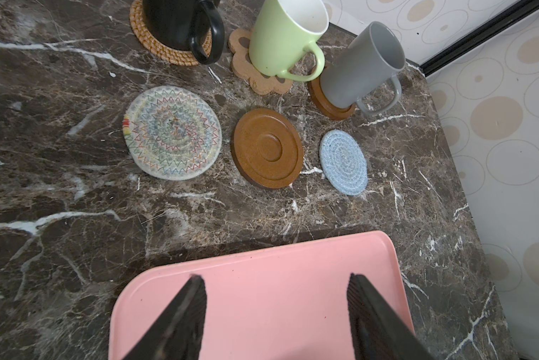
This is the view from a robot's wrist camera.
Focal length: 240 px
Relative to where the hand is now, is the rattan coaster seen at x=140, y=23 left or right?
Left.
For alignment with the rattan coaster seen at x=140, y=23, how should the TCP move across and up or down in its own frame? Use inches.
Left: 6.5in, then up: 3.6in.
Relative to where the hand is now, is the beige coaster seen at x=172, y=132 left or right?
Left.
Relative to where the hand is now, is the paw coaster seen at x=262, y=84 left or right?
Left.
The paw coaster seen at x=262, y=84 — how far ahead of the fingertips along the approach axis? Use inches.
About 12.1in.
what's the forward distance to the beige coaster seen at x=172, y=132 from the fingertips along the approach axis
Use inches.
About 7.6in.
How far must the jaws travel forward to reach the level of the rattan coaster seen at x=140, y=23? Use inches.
About 10.6in.
